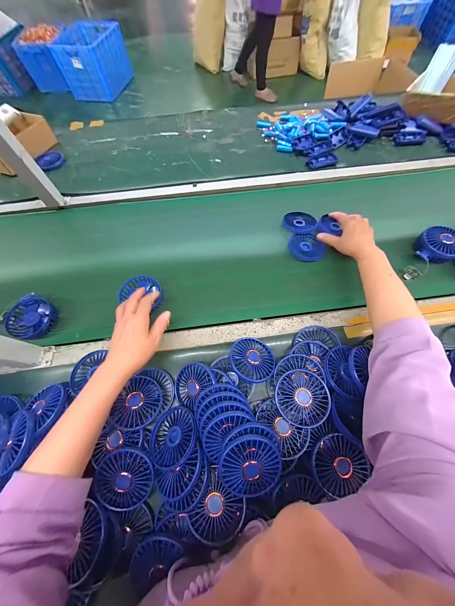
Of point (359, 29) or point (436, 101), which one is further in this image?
point (359, 29)

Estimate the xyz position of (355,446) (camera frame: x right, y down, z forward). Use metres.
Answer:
(0.195, 0.220, 0.333)

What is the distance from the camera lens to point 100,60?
1.856 m

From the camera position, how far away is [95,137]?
0.737 metres

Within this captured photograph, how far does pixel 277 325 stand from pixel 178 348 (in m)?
0.208

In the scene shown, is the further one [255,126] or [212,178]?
[255,126]

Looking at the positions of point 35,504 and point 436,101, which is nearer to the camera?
point 35,504

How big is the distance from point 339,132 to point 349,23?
2.017m

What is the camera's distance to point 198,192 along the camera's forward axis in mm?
643

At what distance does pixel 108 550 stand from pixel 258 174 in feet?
2.810

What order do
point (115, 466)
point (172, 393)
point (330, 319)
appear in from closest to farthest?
point (115, 466) < point (172, 393) < point (330, 319)

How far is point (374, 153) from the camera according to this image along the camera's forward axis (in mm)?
677

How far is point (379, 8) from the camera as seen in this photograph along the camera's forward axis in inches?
63.23

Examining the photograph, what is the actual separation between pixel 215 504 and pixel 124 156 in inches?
35.17

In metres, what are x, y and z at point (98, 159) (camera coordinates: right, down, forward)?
(-0.403, -0.447, 0.679)

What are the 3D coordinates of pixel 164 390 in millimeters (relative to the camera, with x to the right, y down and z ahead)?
(-120, 165, 412)

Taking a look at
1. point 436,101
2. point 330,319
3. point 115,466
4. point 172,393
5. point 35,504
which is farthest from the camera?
point 436,101

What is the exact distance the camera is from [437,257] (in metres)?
0.480

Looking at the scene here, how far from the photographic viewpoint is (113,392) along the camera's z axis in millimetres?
308

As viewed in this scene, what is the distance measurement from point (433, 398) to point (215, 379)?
284mm

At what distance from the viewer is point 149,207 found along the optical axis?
2.133 feet

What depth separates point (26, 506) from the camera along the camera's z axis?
0.754 ft

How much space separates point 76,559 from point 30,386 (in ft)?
0.944
